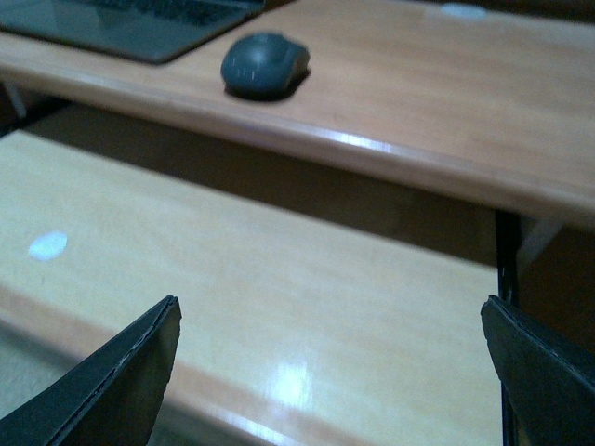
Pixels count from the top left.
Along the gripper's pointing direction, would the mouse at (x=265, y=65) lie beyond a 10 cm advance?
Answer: yep
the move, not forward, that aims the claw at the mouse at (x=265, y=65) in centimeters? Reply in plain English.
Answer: Translate 3.5 cm left and 3.4 cm up.
